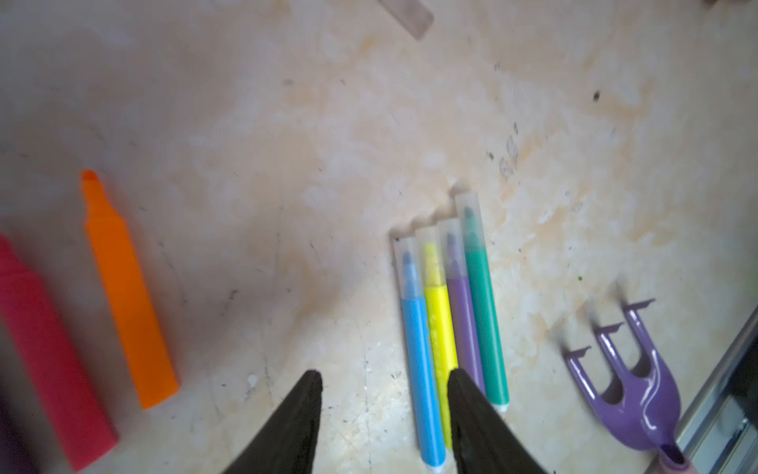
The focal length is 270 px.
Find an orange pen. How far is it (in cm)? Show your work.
Pixel: (154, 377)
Edges: (86, 170), (161, 401)
Size in pixels = √((161 - 86)² + (401 - 170)²) = 243 px
Actual size ≈ 12.0 cm
Depth = focal length · actual size / size in pixels = 270 · 12.0 / 243 = 13.3 cm
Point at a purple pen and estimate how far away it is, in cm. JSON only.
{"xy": [459, 290], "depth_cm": 16.6}
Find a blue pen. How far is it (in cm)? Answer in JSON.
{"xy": [406, 247], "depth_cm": 16.5}
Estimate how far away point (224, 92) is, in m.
0.16
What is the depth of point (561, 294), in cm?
19.5
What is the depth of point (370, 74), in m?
0.18
